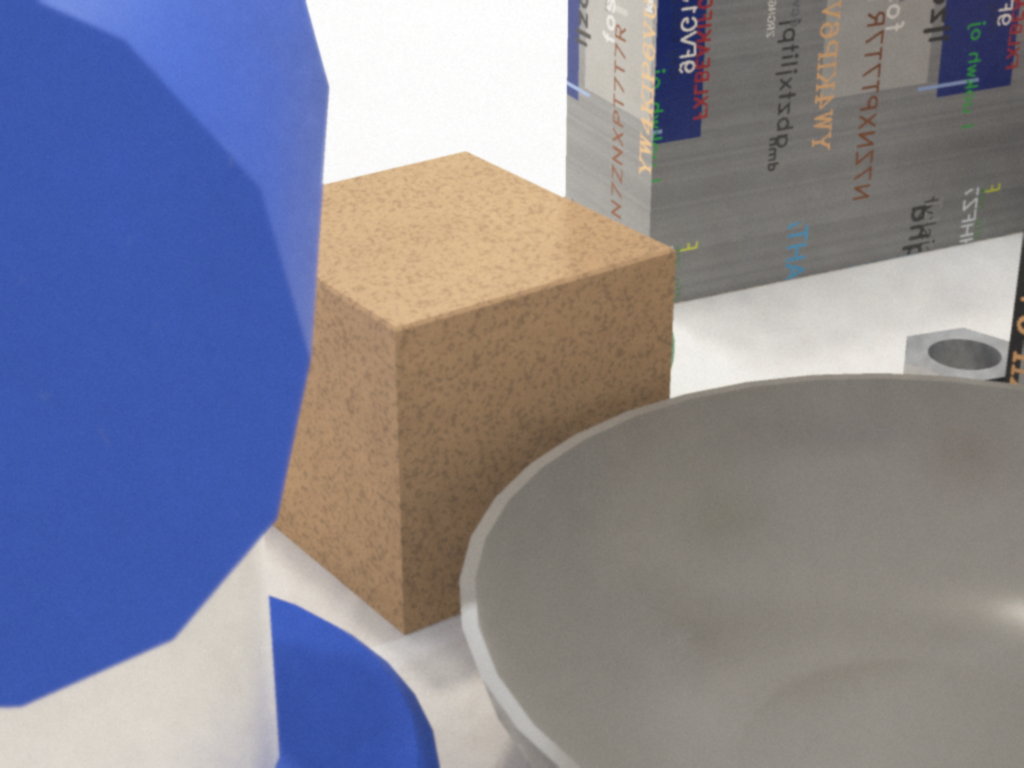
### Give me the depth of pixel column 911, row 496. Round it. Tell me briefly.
About 45 centimeters from the camera.

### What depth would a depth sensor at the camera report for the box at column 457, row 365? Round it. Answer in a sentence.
It's roughly 41 centimeters from the lens.

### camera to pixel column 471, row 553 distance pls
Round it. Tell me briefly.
Around 38 centimeters.

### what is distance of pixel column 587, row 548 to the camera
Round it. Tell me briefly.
Looks like 42 centimeters.

